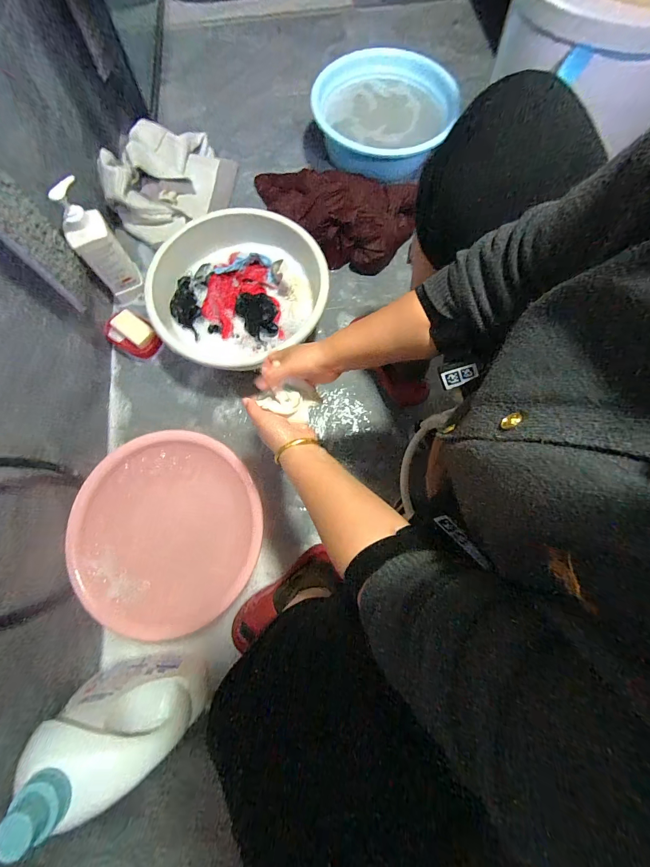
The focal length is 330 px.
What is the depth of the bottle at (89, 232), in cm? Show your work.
Edges: (55, 185), (134, 302)
Real size ≈ 31.2 cm
Size in the image = √((134 - 55)² + (302 - 185)²) = 141 px
Depth = focal length · real size / size in the image = 330 · 31.2 / 141 = 73.0 cm
